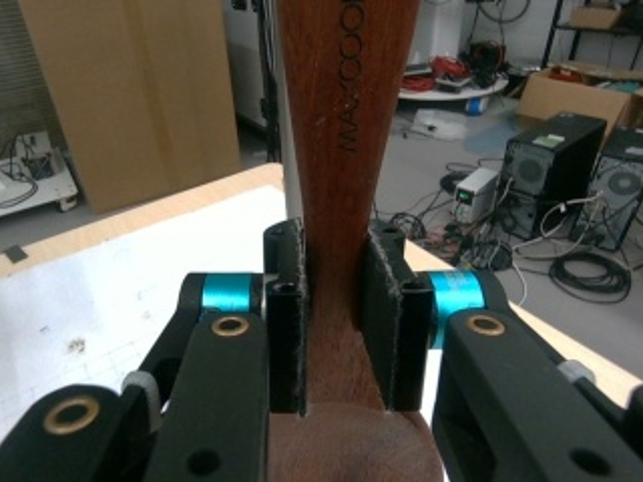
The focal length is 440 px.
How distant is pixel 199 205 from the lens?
0.678m

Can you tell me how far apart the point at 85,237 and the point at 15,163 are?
2.049 metres

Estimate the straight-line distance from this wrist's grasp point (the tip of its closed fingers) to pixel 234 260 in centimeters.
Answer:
44.3

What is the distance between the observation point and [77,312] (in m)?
0.464

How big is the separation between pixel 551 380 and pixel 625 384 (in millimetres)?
418

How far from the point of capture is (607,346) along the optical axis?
1.330 m

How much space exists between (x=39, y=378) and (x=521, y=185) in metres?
1.643

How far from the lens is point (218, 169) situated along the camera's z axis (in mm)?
2234

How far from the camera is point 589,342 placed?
1345 mm

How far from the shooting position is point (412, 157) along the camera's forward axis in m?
2.447

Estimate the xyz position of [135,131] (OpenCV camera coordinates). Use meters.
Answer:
(-0.840, -0.495, 1.904)

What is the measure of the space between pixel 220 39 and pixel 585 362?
6.355 ft

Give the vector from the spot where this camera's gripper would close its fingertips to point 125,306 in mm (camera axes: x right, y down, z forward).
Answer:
(-218, 67, 359)

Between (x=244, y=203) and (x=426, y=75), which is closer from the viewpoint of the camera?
(x=244, y=203)

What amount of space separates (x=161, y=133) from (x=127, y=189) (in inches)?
12.55

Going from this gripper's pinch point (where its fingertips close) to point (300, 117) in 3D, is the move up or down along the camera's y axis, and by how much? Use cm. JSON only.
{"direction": "up", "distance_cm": 2.7}

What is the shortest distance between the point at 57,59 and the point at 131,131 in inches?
15.68

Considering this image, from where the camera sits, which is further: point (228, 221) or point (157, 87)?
point (157, 87)

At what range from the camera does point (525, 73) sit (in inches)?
123.04

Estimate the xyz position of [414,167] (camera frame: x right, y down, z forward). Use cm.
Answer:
(48.2, -38.4, 233.5)

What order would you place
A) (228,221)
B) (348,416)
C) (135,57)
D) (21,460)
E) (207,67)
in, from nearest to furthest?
(21,460), (348,416), (228,221), (135,57), (207,67)

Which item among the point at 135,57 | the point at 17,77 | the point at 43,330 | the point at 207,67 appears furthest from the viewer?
the point at 17,77

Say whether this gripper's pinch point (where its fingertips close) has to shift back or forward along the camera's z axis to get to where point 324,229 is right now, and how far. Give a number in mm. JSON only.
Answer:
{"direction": "back", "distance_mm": 25}

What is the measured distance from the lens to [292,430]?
0.385 ft

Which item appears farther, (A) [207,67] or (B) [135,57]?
(A) [207,67]

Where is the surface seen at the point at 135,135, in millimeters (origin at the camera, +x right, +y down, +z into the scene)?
(-844, -479, 1914)

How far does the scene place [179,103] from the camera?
195.1 cm
